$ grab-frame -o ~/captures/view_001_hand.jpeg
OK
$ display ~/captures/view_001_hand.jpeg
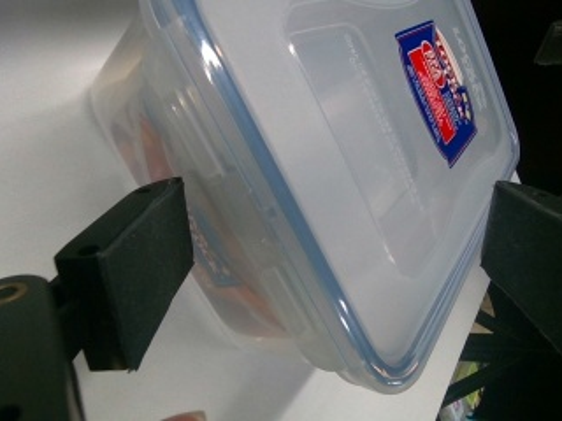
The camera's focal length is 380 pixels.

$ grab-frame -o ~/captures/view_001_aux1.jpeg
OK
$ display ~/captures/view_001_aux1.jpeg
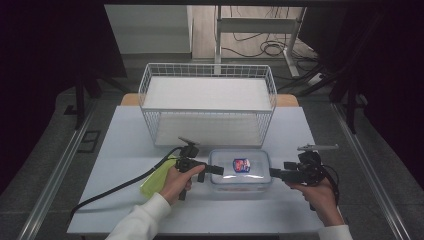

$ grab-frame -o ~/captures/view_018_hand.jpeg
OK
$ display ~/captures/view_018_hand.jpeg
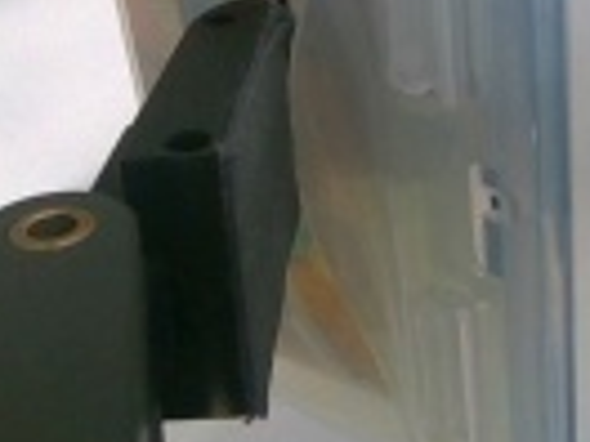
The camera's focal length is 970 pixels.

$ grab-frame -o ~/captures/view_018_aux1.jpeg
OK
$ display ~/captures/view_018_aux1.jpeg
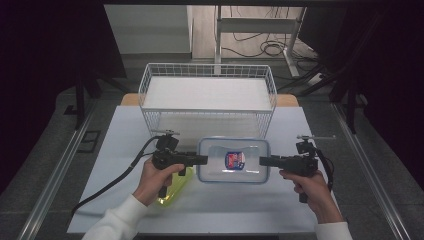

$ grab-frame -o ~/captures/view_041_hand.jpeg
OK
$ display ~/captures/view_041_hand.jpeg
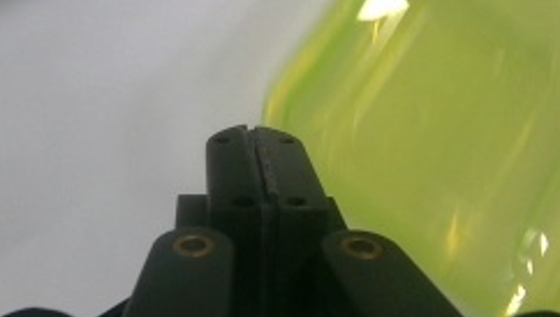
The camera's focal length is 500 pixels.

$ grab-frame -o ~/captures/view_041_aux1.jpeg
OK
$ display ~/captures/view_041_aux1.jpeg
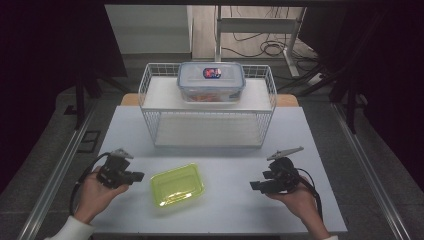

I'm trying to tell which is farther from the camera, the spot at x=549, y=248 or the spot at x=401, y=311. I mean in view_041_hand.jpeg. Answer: The spot at x=549, y=248
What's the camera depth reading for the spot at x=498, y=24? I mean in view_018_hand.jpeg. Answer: Approximately 9.2cm
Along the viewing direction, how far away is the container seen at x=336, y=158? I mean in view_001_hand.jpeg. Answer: Approximately 9.3cm
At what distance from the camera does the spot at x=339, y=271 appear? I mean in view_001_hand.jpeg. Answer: Approximately 8.9cm
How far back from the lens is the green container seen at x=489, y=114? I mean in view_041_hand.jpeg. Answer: Approximately 21.6cm
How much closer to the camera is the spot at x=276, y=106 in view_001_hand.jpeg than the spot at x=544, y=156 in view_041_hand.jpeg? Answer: 13.4cm
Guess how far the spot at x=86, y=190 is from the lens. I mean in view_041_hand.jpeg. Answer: Approximately 16.4cm
